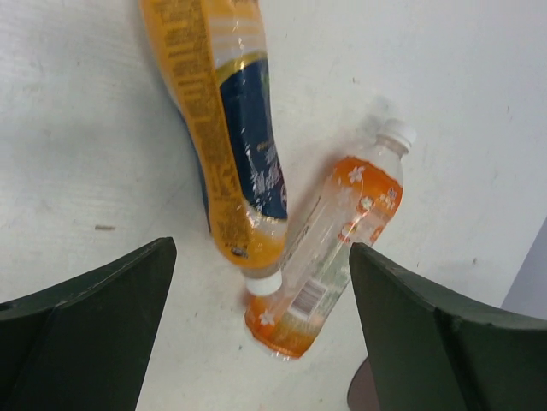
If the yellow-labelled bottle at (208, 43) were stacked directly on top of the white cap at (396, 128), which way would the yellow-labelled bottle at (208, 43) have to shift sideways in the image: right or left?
right
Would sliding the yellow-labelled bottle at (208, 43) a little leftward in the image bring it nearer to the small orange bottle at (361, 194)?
no
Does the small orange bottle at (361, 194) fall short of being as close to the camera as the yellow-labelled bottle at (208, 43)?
yes
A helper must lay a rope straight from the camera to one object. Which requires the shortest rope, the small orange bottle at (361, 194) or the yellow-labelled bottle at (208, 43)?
the yellow-labelled bottle
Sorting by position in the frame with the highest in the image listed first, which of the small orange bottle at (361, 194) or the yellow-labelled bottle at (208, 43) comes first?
the yellow-labelled bottle
